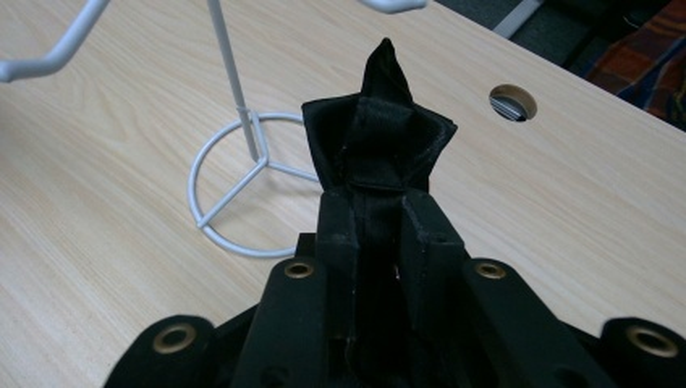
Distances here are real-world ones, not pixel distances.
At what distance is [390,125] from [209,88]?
288 millimetres

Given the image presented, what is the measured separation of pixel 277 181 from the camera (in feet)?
0.986

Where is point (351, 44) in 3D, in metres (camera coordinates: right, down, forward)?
(0.010, -0.162, 0.381)

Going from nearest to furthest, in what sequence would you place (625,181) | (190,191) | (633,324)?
(633,324), (190,191), (625,181)

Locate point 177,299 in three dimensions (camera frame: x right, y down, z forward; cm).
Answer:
(-11.9, 7.7, 25.3)

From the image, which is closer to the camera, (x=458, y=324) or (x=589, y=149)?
(x=458, y=324)

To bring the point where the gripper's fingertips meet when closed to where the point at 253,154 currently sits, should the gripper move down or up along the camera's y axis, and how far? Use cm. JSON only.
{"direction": "up", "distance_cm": 3.6}

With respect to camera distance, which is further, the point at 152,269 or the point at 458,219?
the point at 458,219

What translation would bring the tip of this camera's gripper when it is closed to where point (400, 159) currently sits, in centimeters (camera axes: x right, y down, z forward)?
(1.0, -1.8, 0.1)

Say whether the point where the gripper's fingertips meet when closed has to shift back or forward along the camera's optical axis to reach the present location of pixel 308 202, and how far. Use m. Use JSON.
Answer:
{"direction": "forward", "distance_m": 0.181}

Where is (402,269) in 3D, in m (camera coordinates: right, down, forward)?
(0.015, 0.019, 0.089)

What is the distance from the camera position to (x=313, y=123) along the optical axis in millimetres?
110

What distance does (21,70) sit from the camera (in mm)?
64

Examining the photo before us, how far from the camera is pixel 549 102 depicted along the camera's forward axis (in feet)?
1.183

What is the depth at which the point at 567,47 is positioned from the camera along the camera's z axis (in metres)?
1.343

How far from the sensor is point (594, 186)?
0.318 m

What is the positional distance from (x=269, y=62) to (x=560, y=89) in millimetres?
308

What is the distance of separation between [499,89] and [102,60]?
0.409m

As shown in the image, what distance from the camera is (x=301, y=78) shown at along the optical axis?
0.355 m

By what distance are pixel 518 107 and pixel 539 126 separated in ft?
0.127

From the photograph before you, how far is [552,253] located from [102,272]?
0.351 meters

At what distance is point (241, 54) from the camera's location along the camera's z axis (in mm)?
365

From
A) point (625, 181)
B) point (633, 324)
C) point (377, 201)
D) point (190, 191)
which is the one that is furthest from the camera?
point (625, 181)

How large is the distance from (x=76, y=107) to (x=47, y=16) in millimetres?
137

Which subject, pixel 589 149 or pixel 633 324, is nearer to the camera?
pixel 633 324

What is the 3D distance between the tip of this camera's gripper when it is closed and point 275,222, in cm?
18.3

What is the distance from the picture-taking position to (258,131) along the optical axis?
1.017ft
